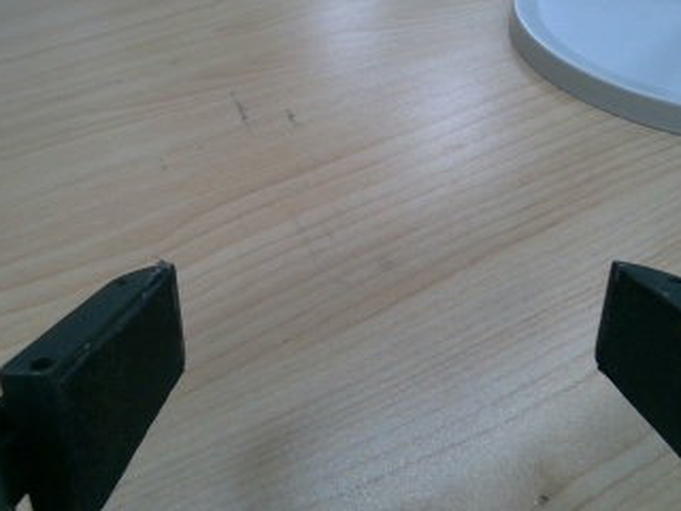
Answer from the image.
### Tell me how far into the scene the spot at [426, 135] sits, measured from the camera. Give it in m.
0.204 meters.

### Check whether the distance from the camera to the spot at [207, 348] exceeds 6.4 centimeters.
Yes.

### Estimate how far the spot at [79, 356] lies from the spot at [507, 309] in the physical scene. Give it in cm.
12.0 centimeters.

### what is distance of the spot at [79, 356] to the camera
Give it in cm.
6.4 centimeters.

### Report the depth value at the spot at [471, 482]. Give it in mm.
114 millimeters.

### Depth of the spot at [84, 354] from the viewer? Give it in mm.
64 millimeters.

